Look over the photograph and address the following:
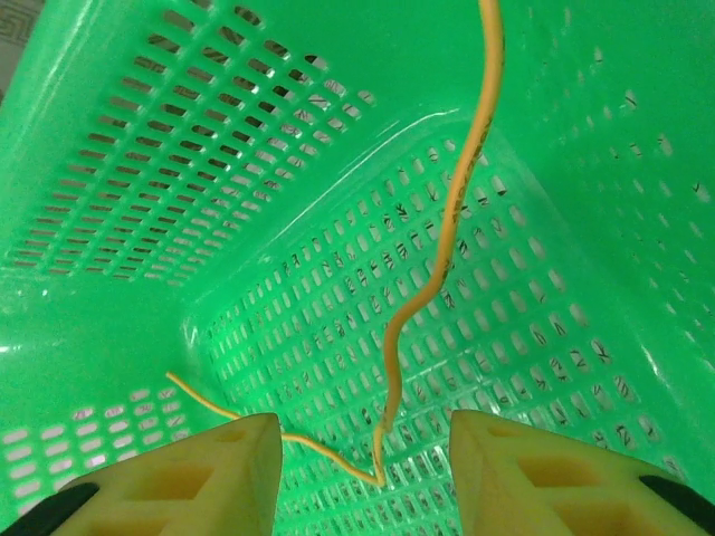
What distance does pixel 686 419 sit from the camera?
0.11m

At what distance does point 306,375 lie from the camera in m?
0.19

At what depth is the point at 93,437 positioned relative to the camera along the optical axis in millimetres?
197

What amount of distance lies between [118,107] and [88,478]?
3.80 inches

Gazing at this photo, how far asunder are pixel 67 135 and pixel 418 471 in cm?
15.8

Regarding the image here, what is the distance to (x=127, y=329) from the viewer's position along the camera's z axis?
0.689 ft

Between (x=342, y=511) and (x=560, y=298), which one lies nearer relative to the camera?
(x=560, y=298)

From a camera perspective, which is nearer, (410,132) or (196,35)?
(196,35)

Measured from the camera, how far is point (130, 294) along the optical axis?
7.94 inches

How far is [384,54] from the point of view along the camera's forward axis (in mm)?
124

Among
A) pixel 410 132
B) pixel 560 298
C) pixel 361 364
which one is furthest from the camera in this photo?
pixel 361 364

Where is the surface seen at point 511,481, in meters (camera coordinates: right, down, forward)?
(0.022, 0.031, 0.063)

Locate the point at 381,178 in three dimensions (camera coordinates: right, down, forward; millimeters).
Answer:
(8, -33, 163)

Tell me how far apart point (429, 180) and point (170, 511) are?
0.406ft

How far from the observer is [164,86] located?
0.12 m

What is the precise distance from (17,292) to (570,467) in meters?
0.20

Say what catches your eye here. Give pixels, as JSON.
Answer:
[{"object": "yellow cable", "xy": [447, 240]}]

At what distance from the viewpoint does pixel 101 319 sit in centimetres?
20.0
